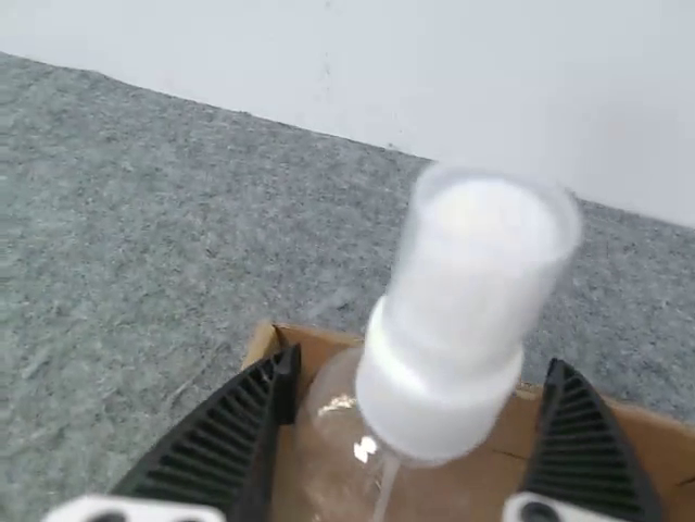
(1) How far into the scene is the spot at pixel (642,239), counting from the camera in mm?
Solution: 354 mm
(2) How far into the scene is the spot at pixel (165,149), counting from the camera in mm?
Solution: 364 mm
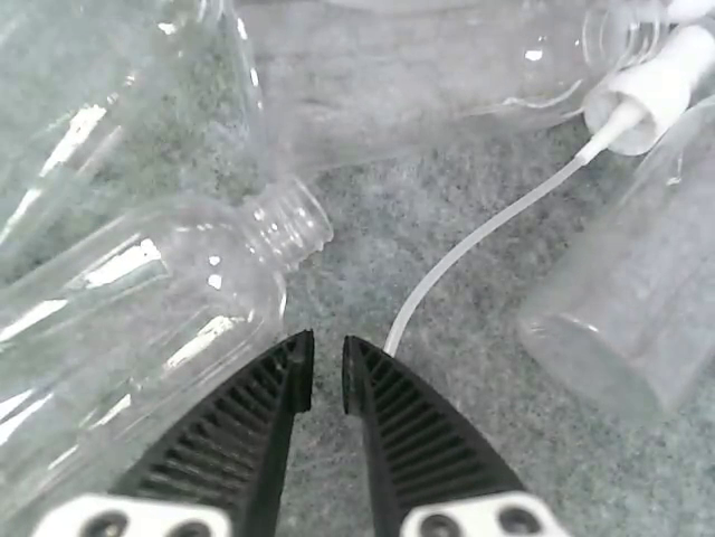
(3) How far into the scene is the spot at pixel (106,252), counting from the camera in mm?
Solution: 129 mm
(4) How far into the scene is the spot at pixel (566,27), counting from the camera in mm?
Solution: 158 mm
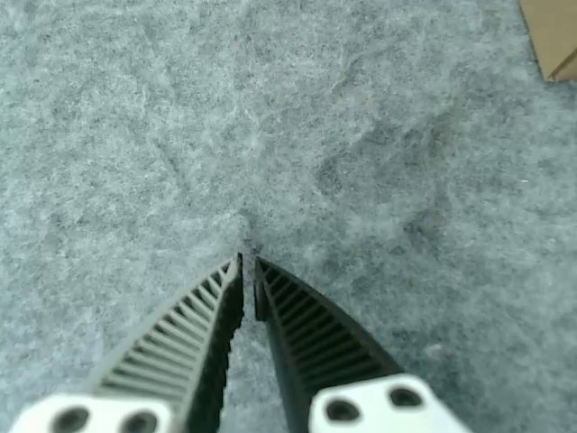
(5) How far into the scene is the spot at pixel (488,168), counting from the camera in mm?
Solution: 154 mm
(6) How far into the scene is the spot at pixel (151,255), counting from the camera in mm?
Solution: 151 mm
